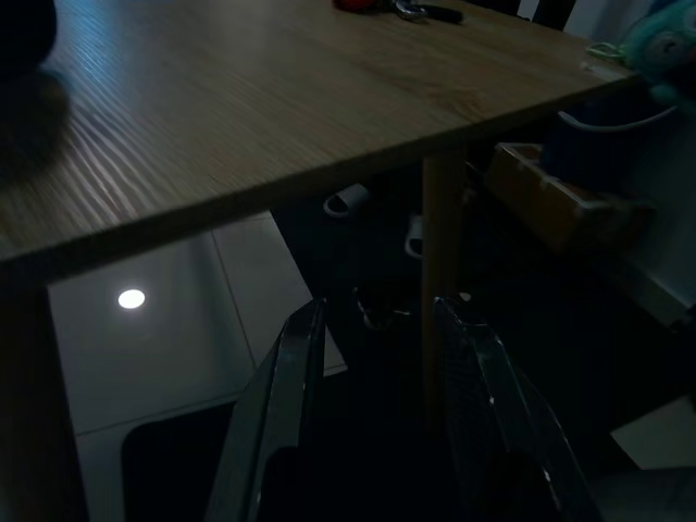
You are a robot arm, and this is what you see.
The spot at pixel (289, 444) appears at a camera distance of 6.6 centimeters.
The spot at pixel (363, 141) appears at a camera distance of 19.6 centimeters.
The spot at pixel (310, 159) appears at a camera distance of 17.8 centimeters.
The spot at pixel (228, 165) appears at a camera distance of 16.7 centimeters.
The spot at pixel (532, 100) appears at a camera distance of 27.9 centimeters.
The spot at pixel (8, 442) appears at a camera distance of 23.3 centimeters.
